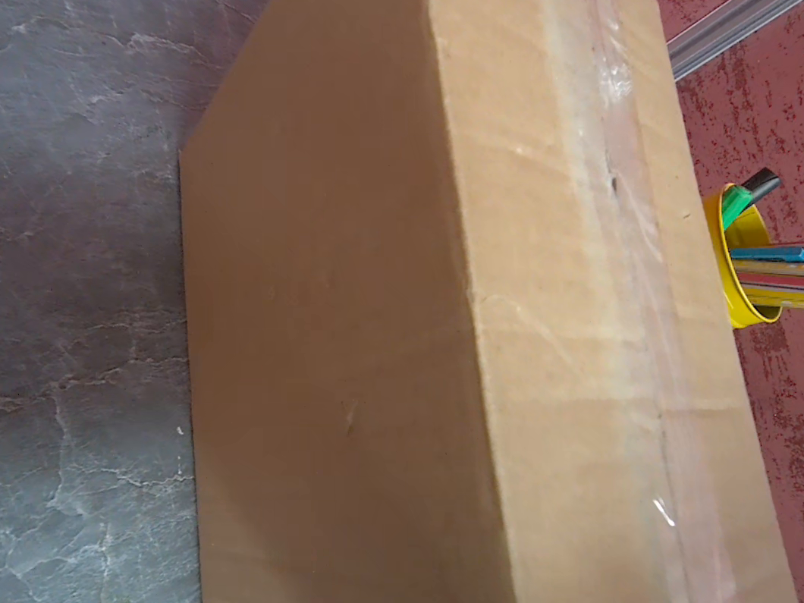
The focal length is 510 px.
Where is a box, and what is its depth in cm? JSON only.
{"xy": [419, 326], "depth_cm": 11.0}
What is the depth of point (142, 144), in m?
0.246
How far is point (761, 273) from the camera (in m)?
0.343
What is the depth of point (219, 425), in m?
0.206
